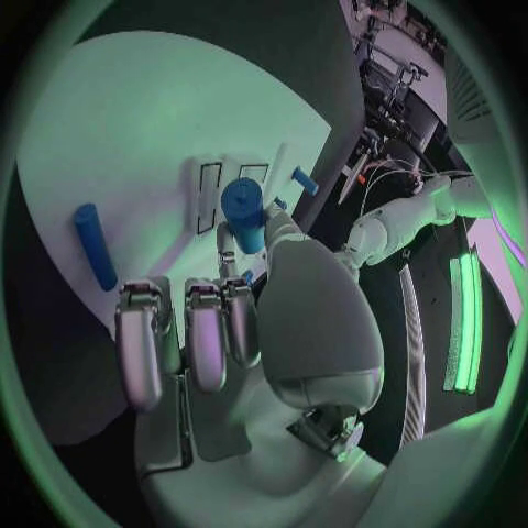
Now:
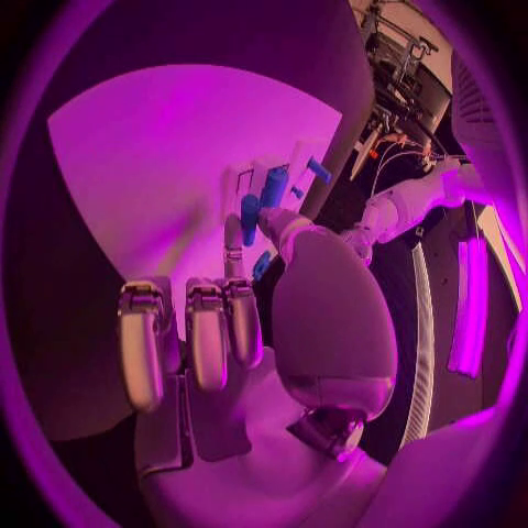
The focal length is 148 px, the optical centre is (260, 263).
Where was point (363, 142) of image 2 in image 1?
[351, 167]
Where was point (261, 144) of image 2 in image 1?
[236, 138]
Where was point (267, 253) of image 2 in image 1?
[250, 272]
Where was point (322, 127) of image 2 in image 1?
[311, 135]
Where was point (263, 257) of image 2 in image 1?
[247, 274]
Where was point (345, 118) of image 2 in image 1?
[335, 132]
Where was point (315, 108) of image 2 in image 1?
[302, 110]
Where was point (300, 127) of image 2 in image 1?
[285, 128]
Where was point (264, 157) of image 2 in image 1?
[240, 154]
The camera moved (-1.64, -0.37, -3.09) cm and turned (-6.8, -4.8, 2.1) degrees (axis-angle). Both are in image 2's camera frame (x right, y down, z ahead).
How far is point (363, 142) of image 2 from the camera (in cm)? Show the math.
Match in image 1: (351, 167)
Lens distortion: too large to triangulate
Depth by eye ≈ 106.2 cm
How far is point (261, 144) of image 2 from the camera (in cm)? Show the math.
Match in image 1: (236, 138)
Lens distortion: too large to triangulate
Depth by eye ≈ 13.4 cm
